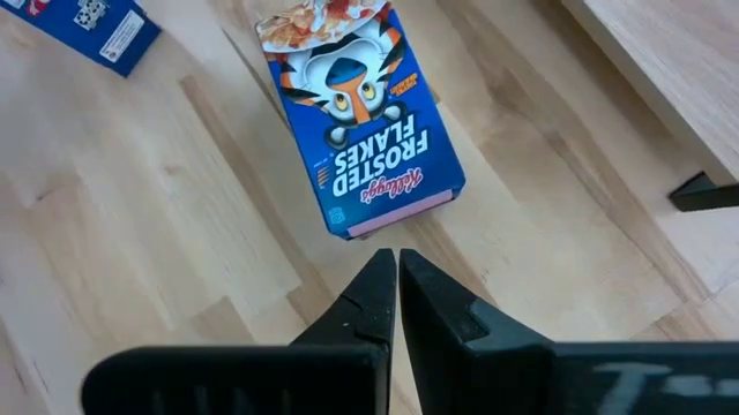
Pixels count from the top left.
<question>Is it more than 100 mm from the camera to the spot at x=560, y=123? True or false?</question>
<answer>True</answer>
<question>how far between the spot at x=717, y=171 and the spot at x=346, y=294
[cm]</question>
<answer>19.4 cm</answer>
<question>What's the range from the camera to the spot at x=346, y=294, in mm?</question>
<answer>76 mm</answer>
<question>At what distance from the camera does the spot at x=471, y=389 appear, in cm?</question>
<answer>5.4 cm</answer>
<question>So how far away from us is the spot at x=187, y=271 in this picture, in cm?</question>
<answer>23.0 cm</answer>
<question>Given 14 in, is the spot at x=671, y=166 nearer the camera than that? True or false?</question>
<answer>True</answer>
